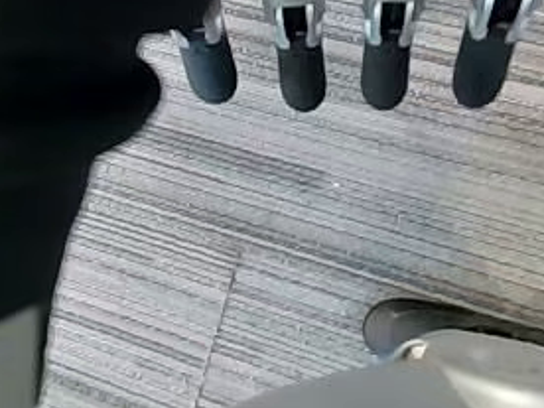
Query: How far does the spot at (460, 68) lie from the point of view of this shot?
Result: It's about 17.8 centimeters away.
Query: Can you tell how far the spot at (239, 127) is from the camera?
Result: The depth is 59.3 centimeters.
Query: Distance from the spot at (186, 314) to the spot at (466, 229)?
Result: About 27.4 centimeters.
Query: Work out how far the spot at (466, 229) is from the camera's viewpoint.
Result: Around 54.5 centimeters.
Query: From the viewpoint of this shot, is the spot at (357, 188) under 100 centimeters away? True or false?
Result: True
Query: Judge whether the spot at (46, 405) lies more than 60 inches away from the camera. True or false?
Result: False
